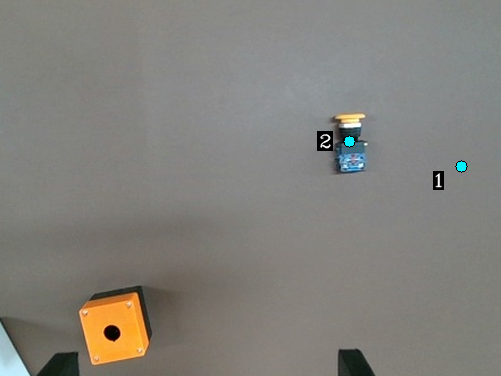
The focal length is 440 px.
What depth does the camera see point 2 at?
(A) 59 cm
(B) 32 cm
A

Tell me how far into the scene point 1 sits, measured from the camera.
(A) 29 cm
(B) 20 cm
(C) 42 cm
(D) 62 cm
D

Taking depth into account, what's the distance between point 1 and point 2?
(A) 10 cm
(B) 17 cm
B

